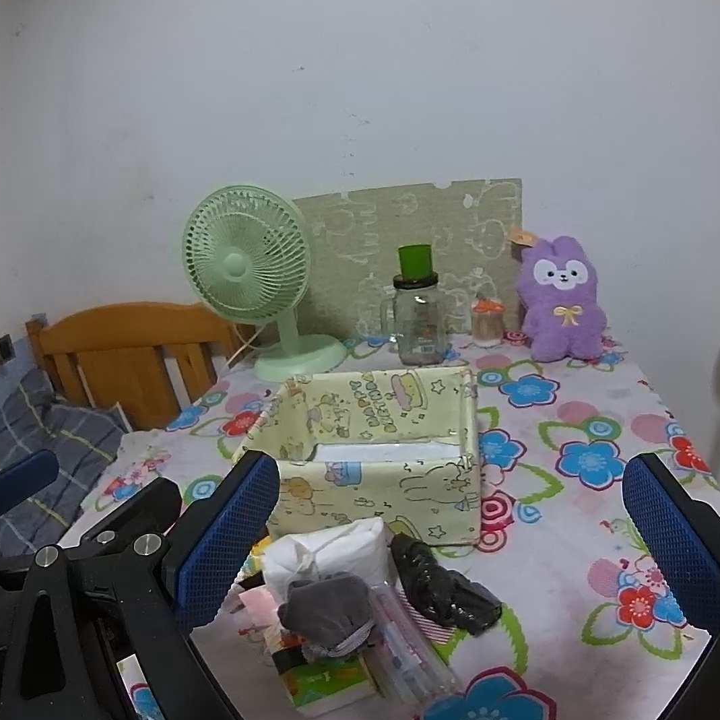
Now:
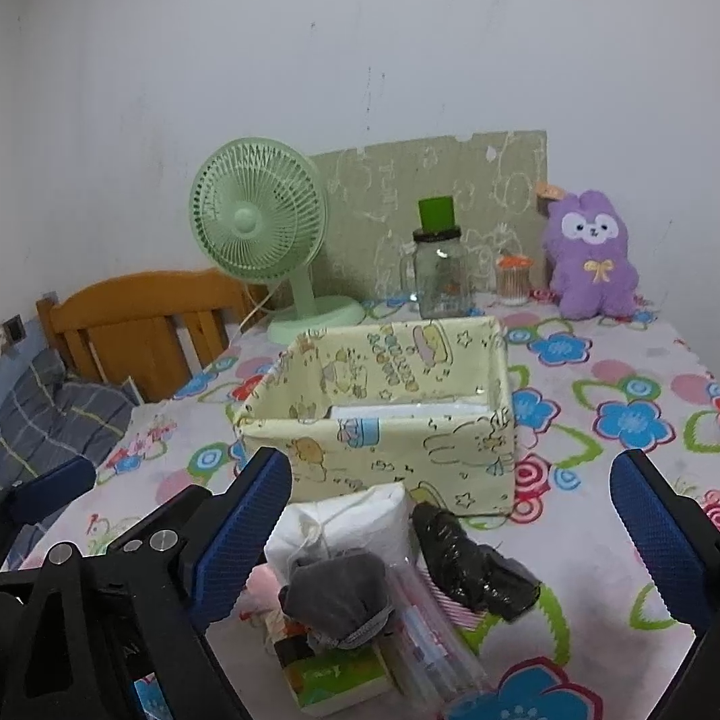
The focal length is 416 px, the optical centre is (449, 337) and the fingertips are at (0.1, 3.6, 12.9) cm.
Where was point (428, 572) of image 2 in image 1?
[404, 594]
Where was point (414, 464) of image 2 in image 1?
[392, 501]
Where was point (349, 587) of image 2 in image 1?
[337, 605]
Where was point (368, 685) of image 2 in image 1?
[353, 688]
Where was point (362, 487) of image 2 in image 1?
[347, 521]
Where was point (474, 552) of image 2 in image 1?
[444, 577]
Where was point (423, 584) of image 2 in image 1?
[400, 604]
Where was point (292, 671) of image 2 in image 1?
[288, 677]
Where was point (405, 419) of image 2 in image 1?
[383, 463]
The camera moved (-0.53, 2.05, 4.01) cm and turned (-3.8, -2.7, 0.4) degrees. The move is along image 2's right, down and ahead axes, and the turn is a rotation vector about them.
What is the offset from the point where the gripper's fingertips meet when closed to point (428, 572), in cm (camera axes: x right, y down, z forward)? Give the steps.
In image 1: (404, 594)
Lens distortion: too large to triangulate
Depth by eye ≈ 23.1 cm
Right of the camera ≈ -1.4 cm
Down from the camera ≈ 14.8 cm
Offset = (right, down, depth) - fingertips = (-1.4, 14.8, 23.1) - (0.1, 3.6, 12.9) = (-1.5, 11.2, 10.2) cm
Would closing now pinch that exact spot? no
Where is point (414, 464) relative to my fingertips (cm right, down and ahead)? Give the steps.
In image 1: (392, 501)
Lens distortion: small
Corrected for the turn = (392, 501) rotated by (3.8, 2.7, -0.4) degrees = (414, 469)
Disparity in y = 469 - 464 = 5 px, too small to triangulate
Depth by eye ≈ 26.4 cm
Right of the camera ≈ -2.3 cm
Down from the camera ≈ 8.3 cm
Offset = (right, down, depth) - fingertips = (-2.3, 8.3, 26.4) - (0.1, 3.6, 12.9) = (-2.4, 4.7, 13.5) cm
Would closing now pinch that exact spot? no
